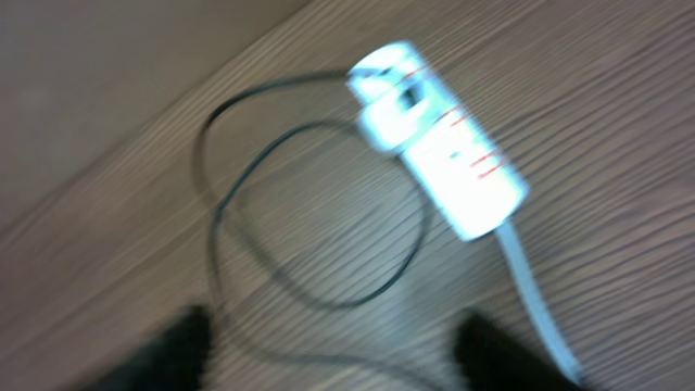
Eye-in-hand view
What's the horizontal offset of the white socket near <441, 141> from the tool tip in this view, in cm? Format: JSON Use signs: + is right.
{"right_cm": 8.6}

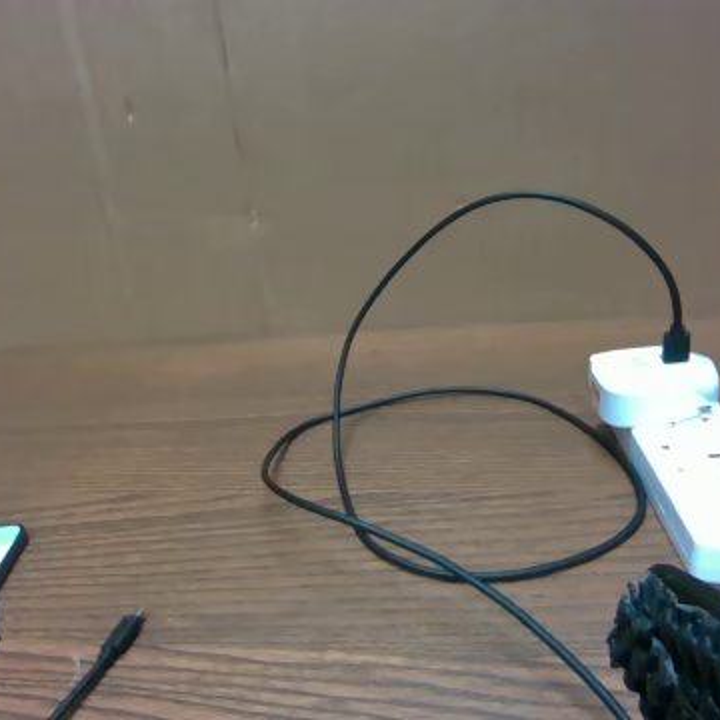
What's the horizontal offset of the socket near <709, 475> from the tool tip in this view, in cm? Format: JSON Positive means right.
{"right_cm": 20.3}

